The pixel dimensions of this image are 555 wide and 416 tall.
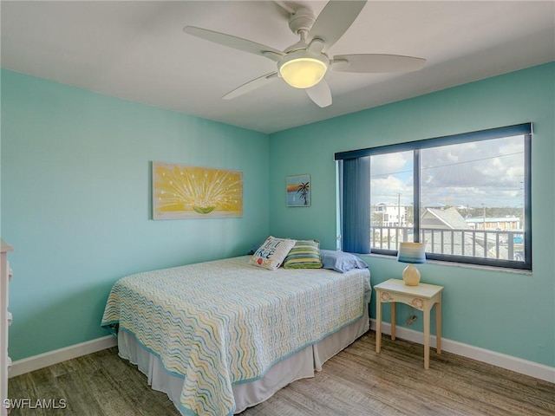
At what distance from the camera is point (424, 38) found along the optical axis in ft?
6.31

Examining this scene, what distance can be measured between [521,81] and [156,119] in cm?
344

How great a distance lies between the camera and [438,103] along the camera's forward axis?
9.26 ft

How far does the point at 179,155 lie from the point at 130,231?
1008 millimetres

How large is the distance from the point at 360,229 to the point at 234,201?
1670mm

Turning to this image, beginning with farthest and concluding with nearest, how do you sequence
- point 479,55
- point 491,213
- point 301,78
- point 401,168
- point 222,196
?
point 222,196, point 401,168, point 491,213, point 479,55, point 301,78

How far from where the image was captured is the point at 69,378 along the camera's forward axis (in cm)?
234

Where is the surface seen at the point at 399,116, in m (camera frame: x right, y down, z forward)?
(1.30, -0.97, 3.08)

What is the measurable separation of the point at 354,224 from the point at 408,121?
1.26 metres

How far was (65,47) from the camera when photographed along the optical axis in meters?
2.01

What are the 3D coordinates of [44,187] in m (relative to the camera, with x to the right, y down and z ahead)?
(-2.01, -0.18, 2.50)

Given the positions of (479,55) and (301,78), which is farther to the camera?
(479,55)

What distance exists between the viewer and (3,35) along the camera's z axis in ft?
6.14

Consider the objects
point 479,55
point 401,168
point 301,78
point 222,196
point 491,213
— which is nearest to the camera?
point 301,78

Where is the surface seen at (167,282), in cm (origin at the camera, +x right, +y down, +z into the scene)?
(-96, 65, 254)

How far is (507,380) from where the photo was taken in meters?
2.29

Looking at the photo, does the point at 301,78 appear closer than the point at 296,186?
Yes

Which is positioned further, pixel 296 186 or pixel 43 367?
pixel 296 186

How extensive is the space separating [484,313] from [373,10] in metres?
2.61

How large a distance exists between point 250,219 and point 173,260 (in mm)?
1218

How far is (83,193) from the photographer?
2703mm

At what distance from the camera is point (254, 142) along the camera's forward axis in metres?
4.21

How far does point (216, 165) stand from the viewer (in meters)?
3.74
